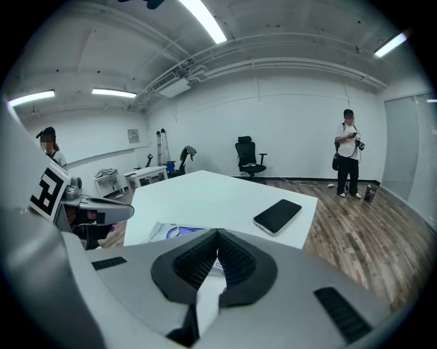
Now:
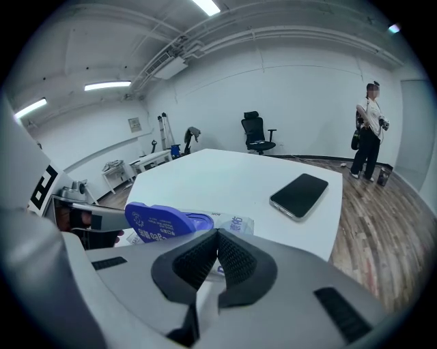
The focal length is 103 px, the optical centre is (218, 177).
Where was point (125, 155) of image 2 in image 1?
[120, 165]
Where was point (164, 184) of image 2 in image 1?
[163, 201]
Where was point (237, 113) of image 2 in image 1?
[231, 137]
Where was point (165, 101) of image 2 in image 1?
[166, 118]
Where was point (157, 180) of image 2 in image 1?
[156, 196]
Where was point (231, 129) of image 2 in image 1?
[226, 151]
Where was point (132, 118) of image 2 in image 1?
[131, 129]
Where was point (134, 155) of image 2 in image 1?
[128, 166]
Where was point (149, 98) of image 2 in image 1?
[151, 113]
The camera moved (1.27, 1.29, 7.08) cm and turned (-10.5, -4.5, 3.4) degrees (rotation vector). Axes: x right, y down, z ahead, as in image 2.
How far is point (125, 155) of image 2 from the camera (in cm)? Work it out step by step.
Match in image 1: (120, 165)
Lens distortion: too large to triangulate
Depth by eye ~ 279.8 cm
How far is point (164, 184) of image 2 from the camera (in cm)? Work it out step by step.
Match in image 1: (163, 201)
Lens distortion: too large to triangulate
Depth by eye ~ 39.2 cm
